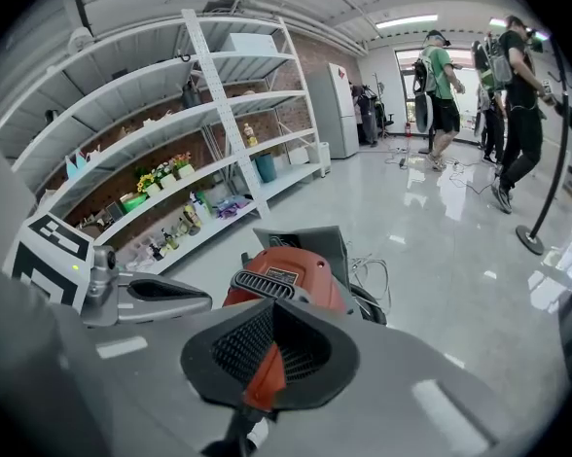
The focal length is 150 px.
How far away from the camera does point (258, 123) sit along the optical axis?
63.18 inches

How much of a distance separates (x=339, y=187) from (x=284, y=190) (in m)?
0.619

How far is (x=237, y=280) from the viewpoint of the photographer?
0.669ft

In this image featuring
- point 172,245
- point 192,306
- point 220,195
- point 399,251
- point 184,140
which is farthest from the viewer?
point 220,195

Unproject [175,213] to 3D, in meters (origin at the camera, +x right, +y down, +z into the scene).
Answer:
(-1.123, -0.164, 1.276)

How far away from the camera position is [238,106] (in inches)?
42.19

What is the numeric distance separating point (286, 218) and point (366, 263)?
702 mm

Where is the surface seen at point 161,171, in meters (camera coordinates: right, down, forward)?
(-0.889, -0.424, 0.830)

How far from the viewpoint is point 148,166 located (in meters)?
0.990

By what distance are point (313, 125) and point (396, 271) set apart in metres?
1.523

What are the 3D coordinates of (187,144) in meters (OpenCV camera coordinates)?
(-0.958, -0.844, 1.169)

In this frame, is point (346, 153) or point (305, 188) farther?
point (346, 153)

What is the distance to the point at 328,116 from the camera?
6.124ft

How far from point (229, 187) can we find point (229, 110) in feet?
2.781

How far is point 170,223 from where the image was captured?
1257 mm

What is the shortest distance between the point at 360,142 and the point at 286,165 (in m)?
2.553

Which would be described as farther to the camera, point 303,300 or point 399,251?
point 399,251

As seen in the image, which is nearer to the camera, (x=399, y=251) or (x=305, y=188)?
(x=399, y=251)

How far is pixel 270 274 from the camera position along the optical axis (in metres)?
0.239

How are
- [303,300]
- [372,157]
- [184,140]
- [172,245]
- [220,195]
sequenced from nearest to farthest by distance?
[303,300] < [172,245] < [184,140] < [220,195] < [372,157]

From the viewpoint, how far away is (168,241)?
2.826ft

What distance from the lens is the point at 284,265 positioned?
0.813 ft

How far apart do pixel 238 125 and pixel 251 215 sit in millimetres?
1081
